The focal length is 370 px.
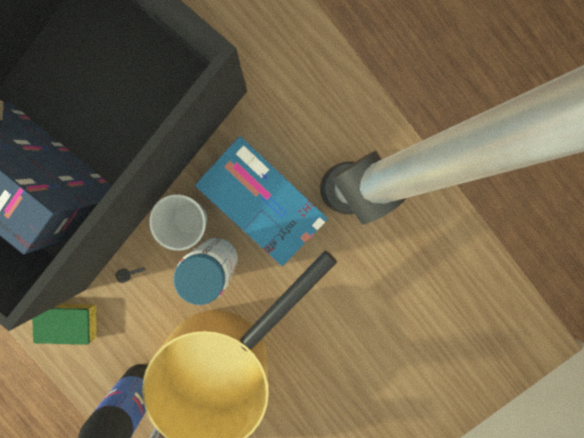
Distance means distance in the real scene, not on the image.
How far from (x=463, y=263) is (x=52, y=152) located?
62.8 cm

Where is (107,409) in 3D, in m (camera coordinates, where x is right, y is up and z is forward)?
(-0.235, -0.243, 0.455)

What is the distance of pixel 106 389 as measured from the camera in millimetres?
577

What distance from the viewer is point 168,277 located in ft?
1.864

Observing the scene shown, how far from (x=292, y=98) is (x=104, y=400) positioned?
1.642 feet

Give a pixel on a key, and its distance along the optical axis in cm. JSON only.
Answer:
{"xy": [127, 274], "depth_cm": 56.1}

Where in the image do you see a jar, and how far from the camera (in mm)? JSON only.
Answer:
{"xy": [205, 271], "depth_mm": 427}

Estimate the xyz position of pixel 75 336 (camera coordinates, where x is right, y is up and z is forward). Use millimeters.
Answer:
(-329, -179, 540)

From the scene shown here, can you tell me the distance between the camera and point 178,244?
0.503m

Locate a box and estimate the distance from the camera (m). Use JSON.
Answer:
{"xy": [261, 201], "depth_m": 0.500}

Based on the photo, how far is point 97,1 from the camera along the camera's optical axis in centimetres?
52.8

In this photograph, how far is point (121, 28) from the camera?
53.3cm

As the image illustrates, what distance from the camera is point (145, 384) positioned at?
483 mm

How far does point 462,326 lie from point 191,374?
436mm

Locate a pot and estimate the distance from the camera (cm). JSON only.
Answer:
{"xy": [216, 373], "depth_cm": 58.0}

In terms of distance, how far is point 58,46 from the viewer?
530 millimetres

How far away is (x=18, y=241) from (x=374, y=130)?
1.596 ft

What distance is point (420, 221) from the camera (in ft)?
1.907
